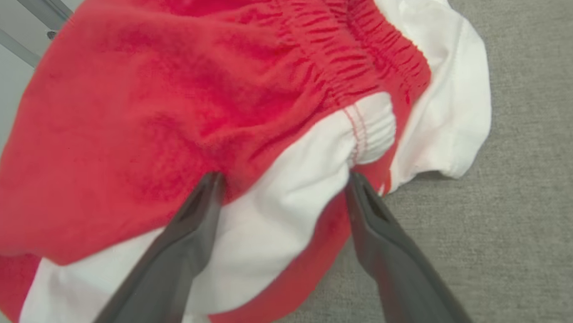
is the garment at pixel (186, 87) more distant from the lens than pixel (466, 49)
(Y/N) N
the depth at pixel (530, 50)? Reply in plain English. From the viewpoint of this photo, pixel (530, 50) is 14.9 cm away.
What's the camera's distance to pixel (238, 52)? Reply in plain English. Along the camera's viewing axis, pixel (238, 52) is 9.4 cm out.
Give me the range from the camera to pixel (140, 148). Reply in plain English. The camera's distance to pixel (140, 148) comes out to 10.0 cm.
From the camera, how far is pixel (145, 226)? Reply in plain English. Pixel (145, 226) lies at roughly 9.8 cm from the camera.
